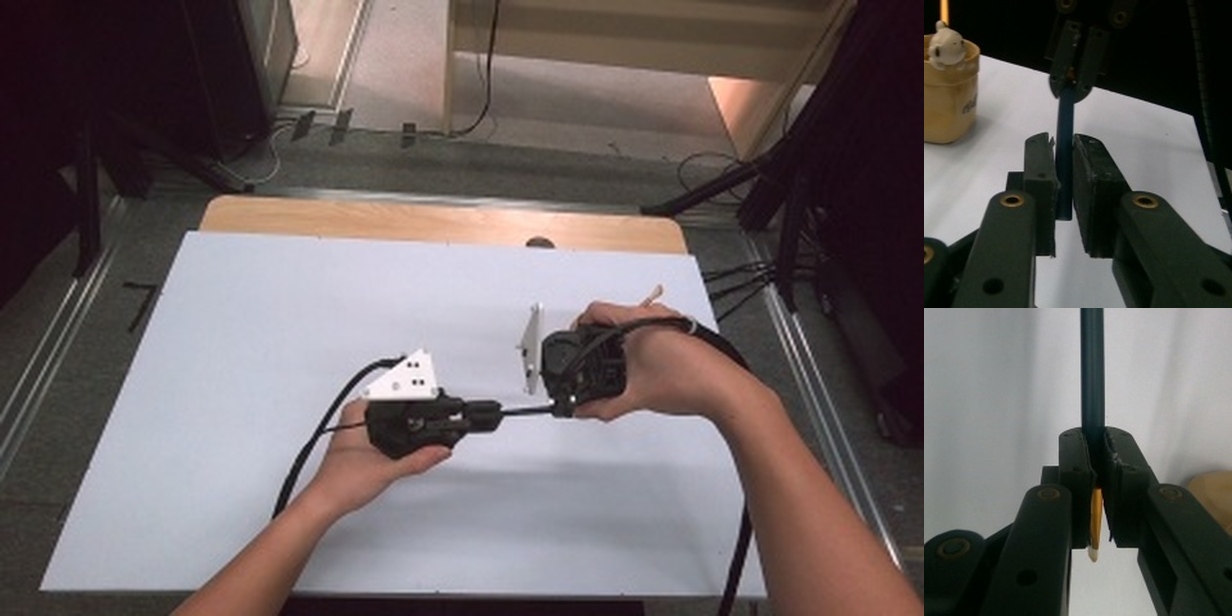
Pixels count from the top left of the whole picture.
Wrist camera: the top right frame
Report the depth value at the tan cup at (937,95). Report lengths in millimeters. I'd say 221 millimeters.
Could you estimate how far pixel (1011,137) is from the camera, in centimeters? Its depth is about 29.0 centimeters.
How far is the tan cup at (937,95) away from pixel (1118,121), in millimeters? About 227 millimeters, straight-line.
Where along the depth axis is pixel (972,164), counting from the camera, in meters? Close to 0.242 meters.
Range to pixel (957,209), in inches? Roughly 7.9 inches.
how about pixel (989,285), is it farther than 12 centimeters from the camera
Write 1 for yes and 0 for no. 0
